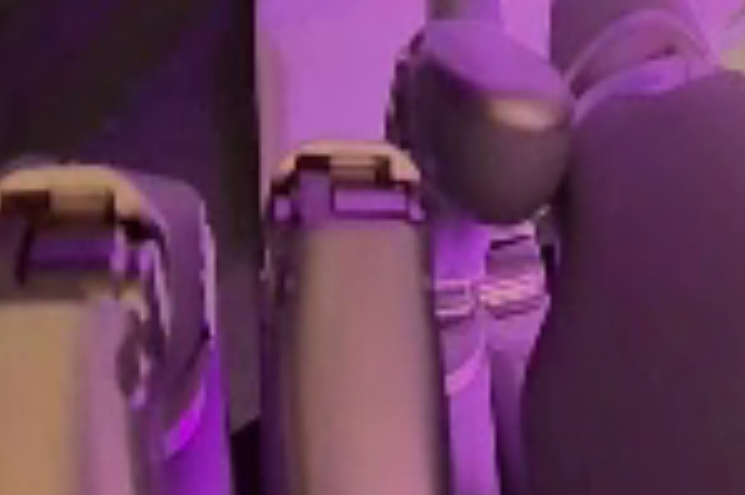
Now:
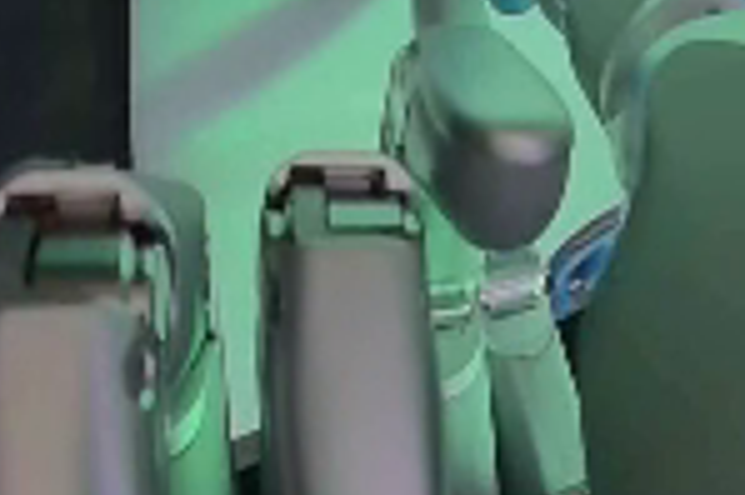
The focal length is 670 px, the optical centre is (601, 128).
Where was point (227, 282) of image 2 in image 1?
hidden
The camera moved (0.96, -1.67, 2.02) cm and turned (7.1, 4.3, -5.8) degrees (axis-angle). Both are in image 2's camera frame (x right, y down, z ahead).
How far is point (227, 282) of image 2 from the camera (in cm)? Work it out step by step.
Match in image 1: hidden, so can't triangulate
Depth by eye ≈ 19.1 cm
